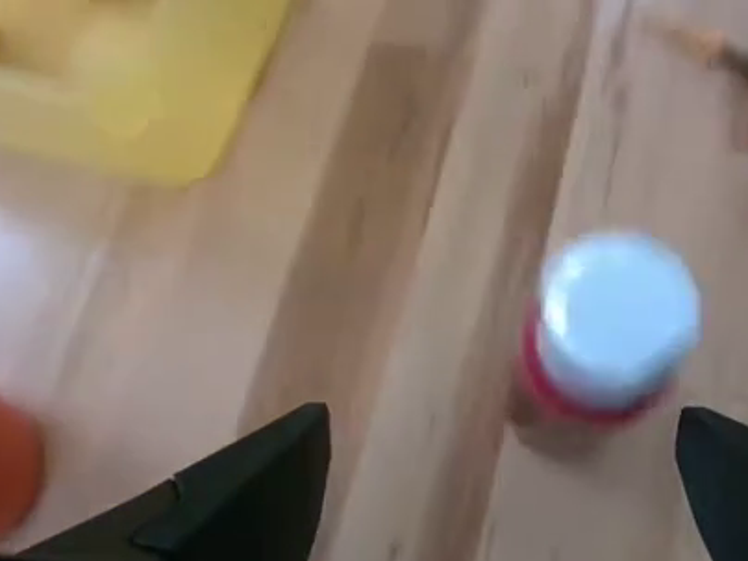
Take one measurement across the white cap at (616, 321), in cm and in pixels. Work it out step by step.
Real size ~ 2.7 cm
Opposite edges: (539, 321), (698, 321)
Size in pixels = 698 - 539 = 159 px
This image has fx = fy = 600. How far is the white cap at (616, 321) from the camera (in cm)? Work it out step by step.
Depth = focal length * real size / size in pixels = 600 * 2.7 / 159 = 10.2 cm
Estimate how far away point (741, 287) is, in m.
0.205
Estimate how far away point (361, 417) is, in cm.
20.1
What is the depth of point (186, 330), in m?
0.215
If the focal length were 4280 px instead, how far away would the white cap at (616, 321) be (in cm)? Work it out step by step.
Depth = focal length * real size / size in pixels = 4280 * 2.7 / 159 = 72.7 cm
